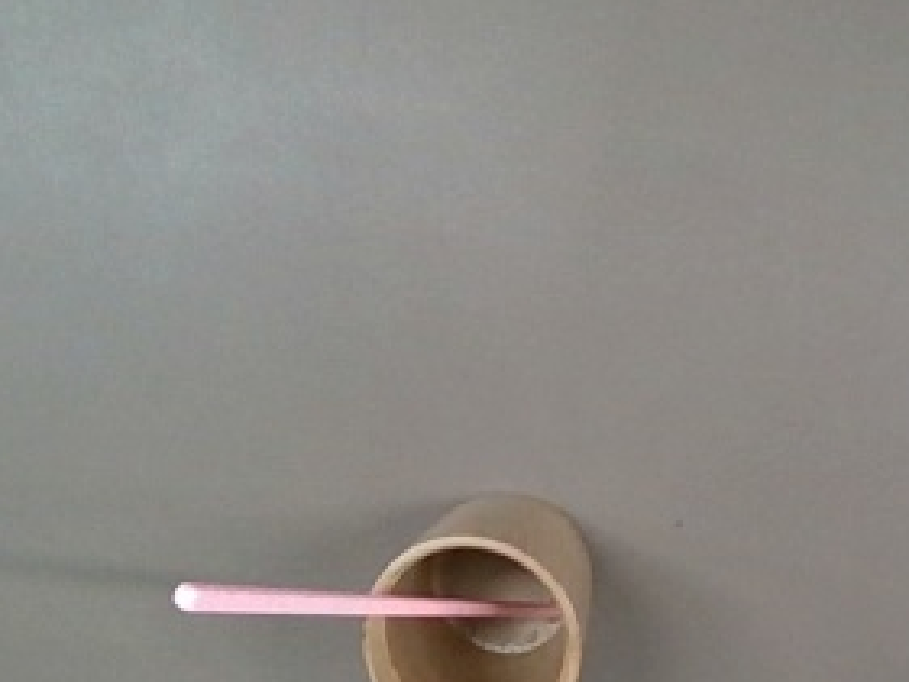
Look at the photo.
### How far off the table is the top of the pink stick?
20.7 cm.

